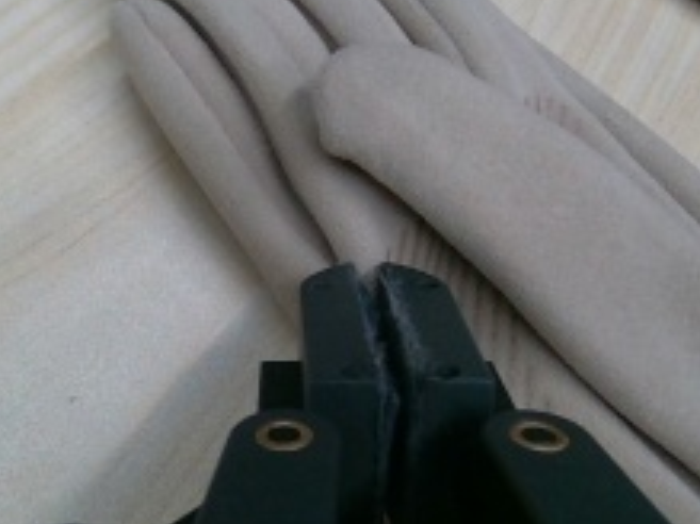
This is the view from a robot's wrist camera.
Distance of pixel [365, 413] from the lens in centimetres? Leave out the unit. Answer: 7.8
Would you say pixel [378, 394] sits under 20 cm away from the camera? Answer: Yes.
I want to know how far pixel [340, 142] is from the camera. (in centimetres) Leave out the unit. Answer: 10.7
Compare pixel [640, 298] with pixel [471, 394]: which one is closer to the camera? Answer: pixel [471, 394]
Camera distance of pixel [14, 17] in centimetres? Leave out the unit. Answer: 13.7
Calculate the distance from pixel [378, 394] to pixel [14, 17]. (in centimetres) Leave out the unit. Answer: 11.3
